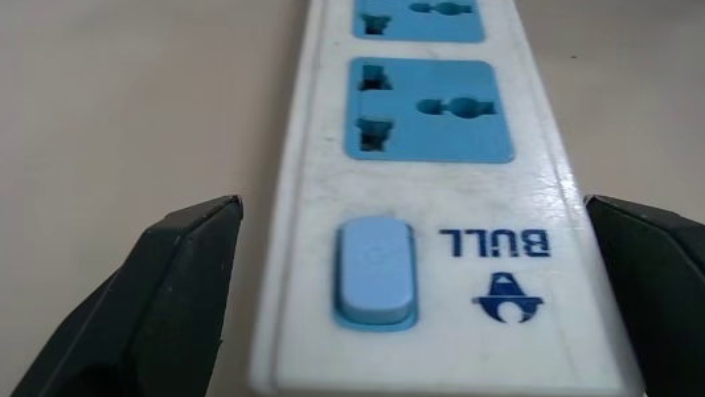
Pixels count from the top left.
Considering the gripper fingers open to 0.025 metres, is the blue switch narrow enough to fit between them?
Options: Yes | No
Yes
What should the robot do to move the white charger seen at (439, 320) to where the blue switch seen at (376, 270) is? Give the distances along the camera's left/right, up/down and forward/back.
left 0.009 metres, up 0.007 metres, forward 0.001 metres
